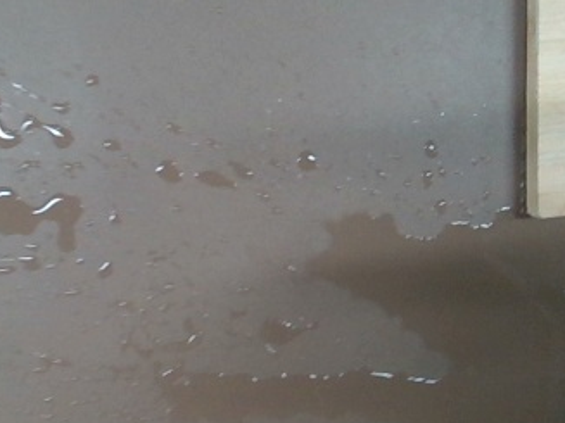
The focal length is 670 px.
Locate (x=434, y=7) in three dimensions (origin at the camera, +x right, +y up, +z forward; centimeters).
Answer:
(9.2, 12.4, 44.9)

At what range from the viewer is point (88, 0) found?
1.359ft

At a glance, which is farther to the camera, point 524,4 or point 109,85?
point 524,4

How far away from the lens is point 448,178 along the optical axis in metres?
0.47

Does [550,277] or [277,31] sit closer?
[277,31]

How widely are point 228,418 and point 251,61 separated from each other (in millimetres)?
242

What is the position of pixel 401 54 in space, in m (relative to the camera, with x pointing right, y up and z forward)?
(0.073, 0.097, 0.450)

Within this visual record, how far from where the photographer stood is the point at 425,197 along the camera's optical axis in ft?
1.52

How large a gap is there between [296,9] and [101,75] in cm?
12.7

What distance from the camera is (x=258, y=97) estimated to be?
1.438 feet

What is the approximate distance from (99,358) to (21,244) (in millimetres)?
94

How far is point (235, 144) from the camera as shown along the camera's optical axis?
43.9 centimetres

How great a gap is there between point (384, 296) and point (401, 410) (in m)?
0.09

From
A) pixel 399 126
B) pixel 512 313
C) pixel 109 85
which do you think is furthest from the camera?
pixel 512 313

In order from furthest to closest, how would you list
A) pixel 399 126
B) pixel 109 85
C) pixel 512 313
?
pixel 512 313, pixel 399 126, pixel 109 85

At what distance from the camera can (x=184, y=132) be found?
43.3 cm

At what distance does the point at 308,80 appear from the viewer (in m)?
0.44

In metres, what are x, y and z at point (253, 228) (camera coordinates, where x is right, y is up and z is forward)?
(-0.020, -0.012, 0.448)

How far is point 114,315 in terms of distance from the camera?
439 millimetres

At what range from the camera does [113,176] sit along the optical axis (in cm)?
42.9

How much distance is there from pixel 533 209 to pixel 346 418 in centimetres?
18.8

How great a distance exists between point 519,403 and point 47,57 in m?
0.40
